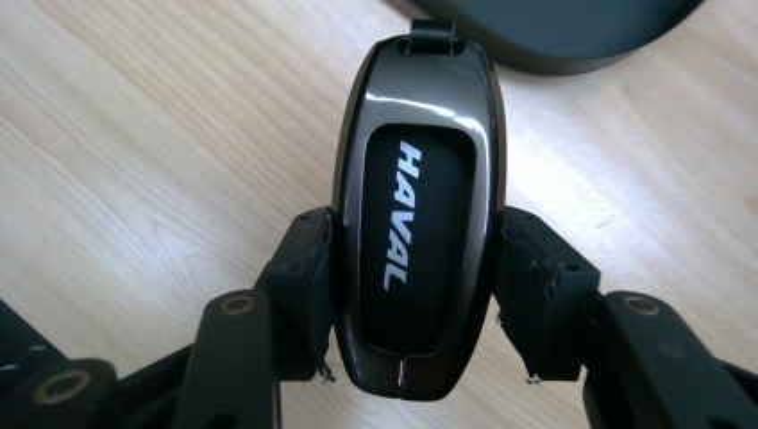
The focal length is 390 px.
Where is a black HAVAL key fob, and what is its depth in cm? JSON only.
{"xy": [419, 174], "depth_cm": 8.8}
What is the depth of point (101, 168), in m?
0.230
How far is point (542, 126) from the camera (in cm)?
21.3
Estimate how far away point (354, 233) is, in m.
0.091
